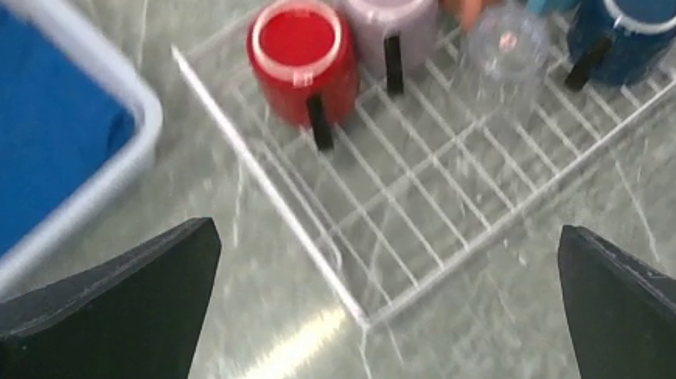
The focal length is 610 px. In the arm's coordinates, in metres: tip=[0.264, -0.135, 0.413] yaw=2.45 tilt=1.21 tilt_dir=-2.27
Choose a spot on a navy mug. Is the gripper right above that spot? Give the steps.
Navy mug: pixel (636, 8)
Where the gripper would land: (394, 335)
Gap right in the picture ≈ 0.191 m
Gap up in the picture ≈ 0.252 m
Picture right, in the arm's axes = (cos(yaw), sin(yaw)) = (cos(2.45), sin(2.45)) = (-0.770, 0.638)
Picture up, in the arm's axes = (-sin(yaw), cos(yaw)) = (-0.638, -0.770)
Move = gap right * picture right + gap up * picture up = 0.191 * (-0.770, 0.638) + 0.252 * (-0.638, -0.770) = (-0.308, -0.072) m
New position = tip + move = (0.264, -0.135) + (-0.308, -0.072) = (-0.044, -0.207) m
Distance to move = sqrt((-0.308)^2 + (-0.072)^2) = 0.316 m
Lined up (within 0.02 m)? 0.316 >= 0.02, so no
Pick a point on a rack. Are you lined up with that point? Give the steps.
Rack: pixel (425, 179)
Where the gripper would land: (394, 335)
Gap right in the picture ≈ 0.026 m
Gap up in the picture ≈ 0.145 m
Picture right, in the arm's axes = (cos(yaw), sin(yaw)) = (cos(2.45), sin(2.45)) = (-0.770, 0.638)
Picture up, in the arm's axes = (-sin(yaw), cos(yaw)) = (-0.638, -0.770)
Move = gap right * picture right + gap up * picture up = 0.026 * (-0.770, 0.638) + 0.145 * (-0.638, -0.770) = (-0.113, -0.095) m
New position = tip + move = (0.264, -0.135) + (-0.113, -0.095) = (0.151, -0.230) m
Distance to move = sqrt((-0.113)^2 + (-0.095)^2) = 0.148 m
Lined up (within 0.02 m)? 0.148 >= 0.02, so no
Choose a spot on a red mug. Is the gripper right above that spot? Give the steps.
Red mug: pixel (300, 47)
Where the gripper would land: (394, 335)
Gap right in the picture ≈ -0.078 m
Gap up in the picture ≈ 0.209 m
Picture right, in the arm's axes = (cos(yaw), sin(yaw)) = (cos(2.45), sin(2.45)) = (-0.770, 0.638)
Picture up, in the arm's axes = (-sin(yaw), cos(yaw)) = (-0.638, -0.770)
Move = gap right * picture right + gap up * picture up = -0.078 * (-0.770, 0.638) + 0.209 * (-0.638, -0.770) = (-0.073, -0.211) m
New position = tip + move = (0.264, -0.135) + (-0.073, -0.211) = (0.191, -0.346) m
Distance to move = sqrt((-0.073)^2 + (-0.211)^2) = 0.223 m
Lined up (within 0.02 m)? 0.223 >= 0.02, so no
